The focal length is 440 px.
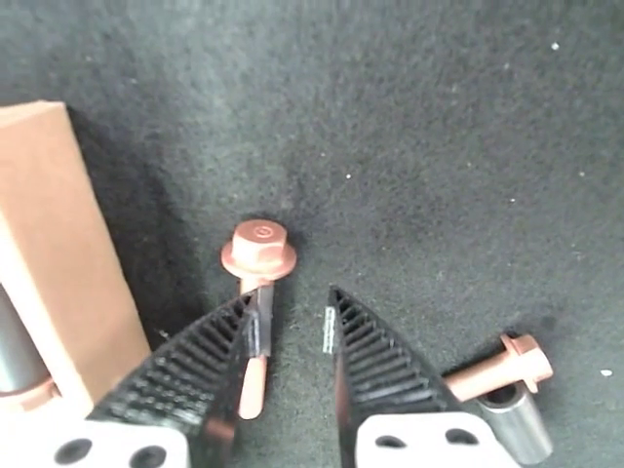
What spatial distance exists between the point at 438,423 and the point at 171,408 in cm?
4.8

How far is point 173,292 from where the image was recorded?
142 millimetres

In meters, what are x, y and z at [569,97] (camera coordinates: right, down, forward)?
(0.070, -0.034, 0.116)

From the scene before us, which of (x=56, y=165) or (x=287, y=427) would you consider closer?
(x=56, y=165)

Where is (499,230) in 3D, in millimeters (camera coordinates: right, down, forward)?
(59, 1, 132)

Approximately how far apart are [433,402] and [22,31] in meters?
0.121

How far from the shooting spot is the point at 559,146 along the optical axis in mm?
122

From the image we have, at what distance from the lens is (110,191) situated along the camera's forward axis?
0.124 metres

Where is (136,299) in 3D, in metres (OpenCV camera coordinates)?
(-0.053, 0.023, 0.143)

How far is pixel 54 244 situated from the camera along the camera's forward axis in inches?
4.33

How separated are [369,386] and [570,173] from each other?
87mm

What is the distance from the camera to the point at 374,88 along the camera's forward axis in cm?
11.2

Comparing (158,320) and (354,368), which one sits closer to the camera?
(354,368)

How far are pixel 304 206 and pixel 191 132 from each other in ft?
0.122

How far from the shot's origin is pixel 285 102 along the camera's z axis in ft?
0.371

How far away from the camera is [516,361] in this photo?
0.152 m

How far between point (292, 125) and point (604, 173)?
90 mm

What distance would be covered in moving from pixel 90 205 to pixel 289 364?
0.279 feet

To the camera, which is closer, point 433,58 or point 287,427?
point 433,58

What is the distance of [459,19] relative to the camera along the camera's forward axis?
0.106 meters

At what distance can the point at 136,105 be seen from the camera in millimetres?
112
